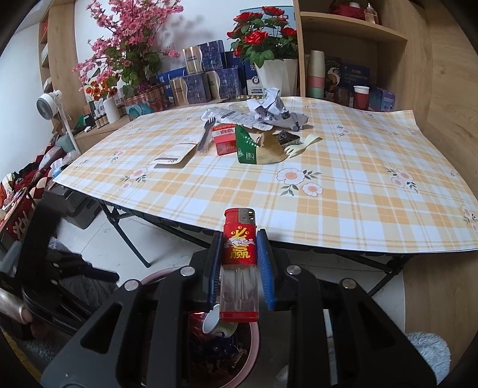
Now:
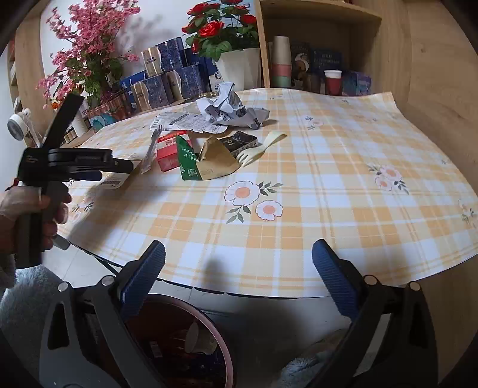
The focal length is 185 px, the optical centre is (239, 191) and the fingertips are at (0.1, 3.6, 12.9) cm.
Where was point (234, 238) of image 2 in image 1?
[287, 205]
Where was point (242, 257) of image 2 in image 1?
[294, 218]
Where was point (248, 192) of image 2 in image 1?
[295, 176]
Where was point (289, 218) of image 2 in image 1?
[327, 196]
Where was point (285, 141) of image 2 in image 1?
[321, 143]
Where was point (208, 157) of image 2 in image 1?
[266, 145]
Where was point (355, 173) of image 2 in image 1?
[376, 172]
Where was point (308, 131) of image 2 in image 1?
[339, 137]
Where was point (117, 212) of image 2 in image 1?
[176, 182]
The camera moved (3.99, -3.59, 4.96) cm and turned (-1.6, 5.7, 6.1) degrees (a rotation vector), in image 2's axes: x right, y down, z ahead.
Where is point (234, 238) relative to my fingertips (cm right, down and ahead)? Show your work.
Same point in image 1: (287, 205)
Lens distortion: small
Corrected for the turn = (287, 205) rotated by (1.6, -5.7, -6.1) degrees = (269, 195)
Parallax in y = 195 − 238 = -43 px
Pixels from centre = 195 − 191 = 4 px
Depth = (focal length × move down − pixels from centre × move ahead) / parallax = (185 × (-3.59) − 4 × 4.96) / (-43) = (-664.15 − 19.84) / (-43) = -683.99 / (-43) = 15.9 cm
Right of the camera = (x − centre x) × depth / focal length = (234 − 239) × 15.9 / 185 = -0.4 cm
Down from the camera = (y − centre y) × depth / focal length = (238 − 191) × 15.9 / 185 = 4.0 cm
From the fingertips = (right, down, depth) − fingertips = (-0.4, 4.0, 15.9) − (0.1, 3.6, 12.9) = (-0.5, 0.4, 3.0) cm
Would closing now pinch that exact spot? no
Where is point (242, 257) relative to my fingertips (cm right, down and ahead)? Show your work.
Same point in image 1: (294, 218)
Lens distortion: small
Corrected for the turn = (294, 218) rotated by (1.6, -5.7, -6.1) degrees = (277, 207)
Parallax in y = 207 − 257 = -50 px
Pixels from centre = 207 − 191 = 16 px
Depth = (focal length × move down − pixels from centre × move ahead) / parallax = (185 × (-3.59) − 16 × 4.96) / (-50) = (-664.15 − 79.36) / (-50) = -743.51 / (-50) = 14.9 cm
Right of the camera ≈ 0.3 cm
Down from the camera ≈ 5.6 cm
From the fingertips = (right, down, depth) − fingertips = (0.3, 5.6, 14.9) − (0.1, 3.6, 12.9) = (0.2, 2.0, 2.0) cm
Would closing now pinch that exact spot? no
